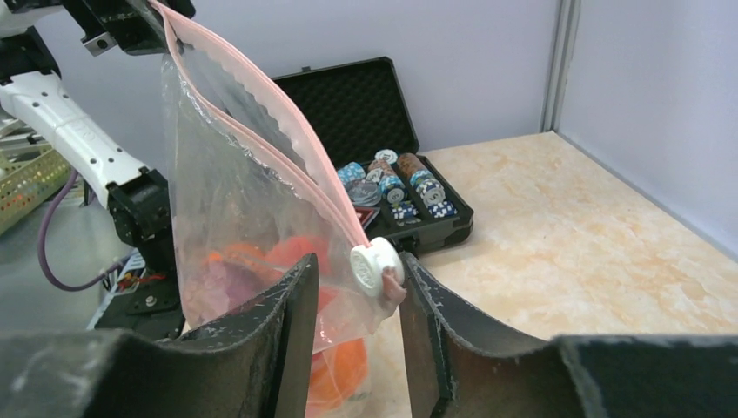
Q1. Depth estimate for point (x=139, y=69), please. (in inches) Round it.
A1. 28

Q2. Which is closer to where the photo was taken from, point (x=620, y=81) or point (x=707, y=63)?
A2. point (x=707, y=63)

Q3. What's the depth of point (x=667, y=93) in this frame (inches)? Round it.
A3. 22

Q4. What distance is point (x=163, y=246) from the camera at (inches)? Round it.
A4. 21

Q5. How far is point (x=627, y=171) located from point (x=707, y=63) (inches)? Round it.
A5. 8

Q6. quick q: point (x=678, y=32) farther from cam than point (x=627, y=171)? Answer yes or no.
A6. no

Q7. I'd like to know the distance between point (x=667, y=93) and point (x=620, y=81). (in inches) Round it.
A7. 4

